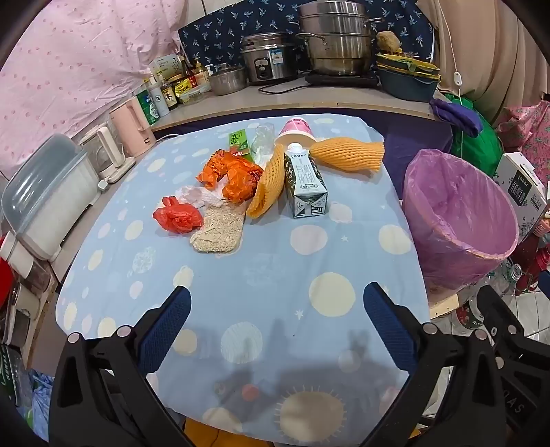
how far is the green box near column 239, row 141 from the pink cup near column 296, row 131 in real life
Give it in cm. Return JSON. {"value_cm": 12.4}
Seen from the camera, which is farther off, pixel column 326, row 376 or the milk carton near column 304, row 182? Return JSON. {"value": "milk carton near column 304, row 182"}
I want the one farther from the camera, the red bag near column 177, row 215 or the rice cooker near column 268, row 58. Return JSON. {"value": "rice cooker"}
